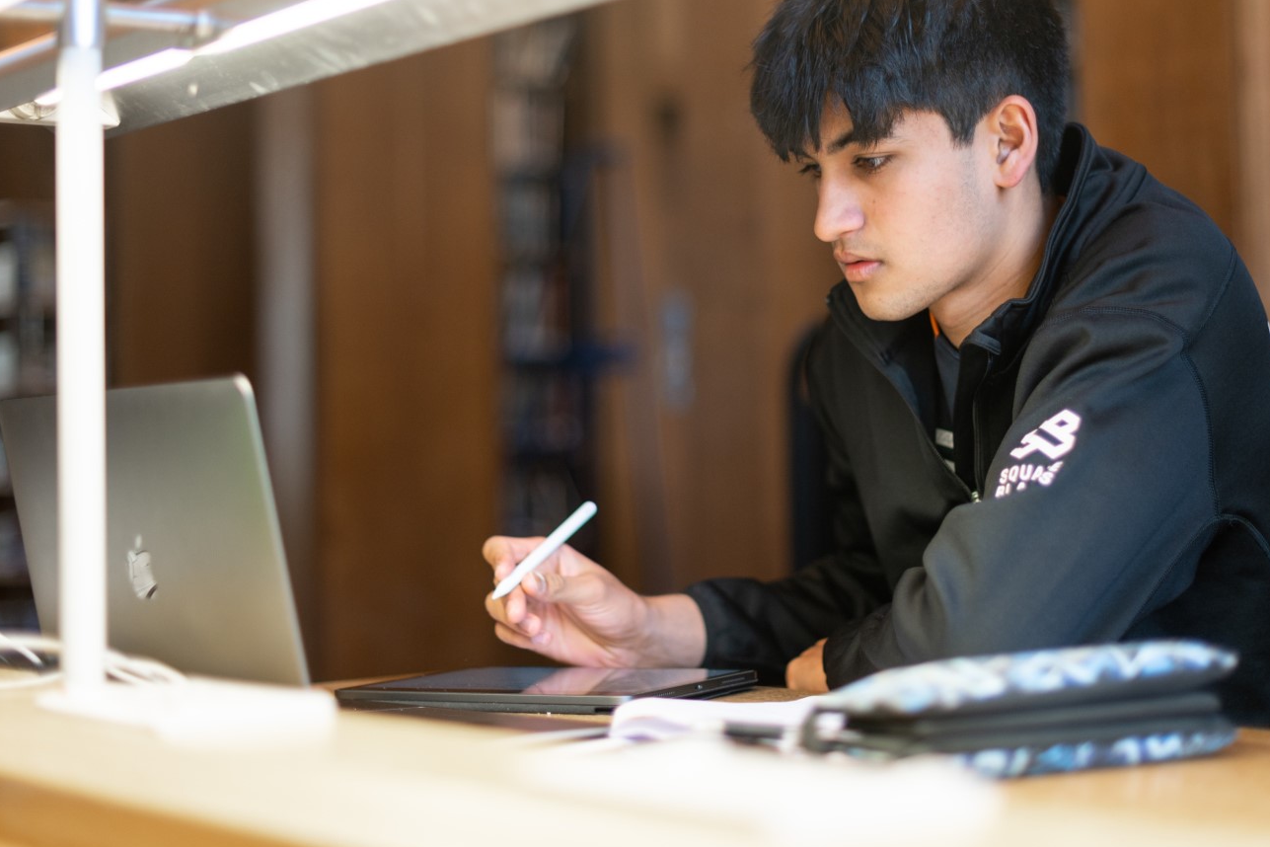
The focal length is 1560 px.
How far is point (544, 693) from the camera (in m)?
1.323
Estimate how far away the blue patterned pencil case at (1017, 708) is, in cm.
85.0
